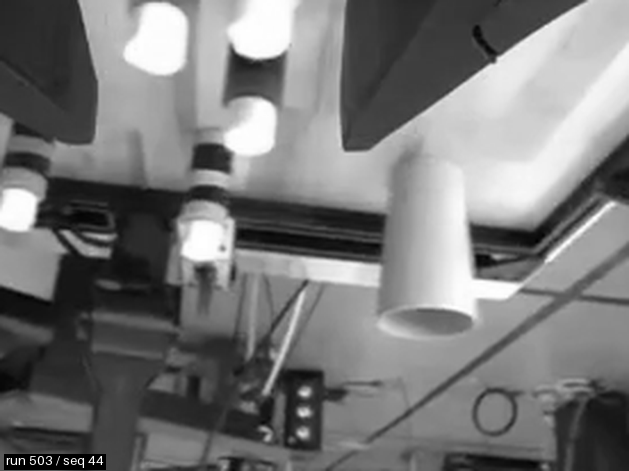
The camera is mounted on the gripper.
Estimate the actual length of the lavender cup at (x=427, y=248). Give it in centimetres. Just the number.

15

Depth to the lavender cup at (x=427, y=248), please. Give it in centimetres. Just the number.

55

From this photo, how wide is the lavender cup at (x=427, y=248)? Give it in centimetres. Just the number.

7

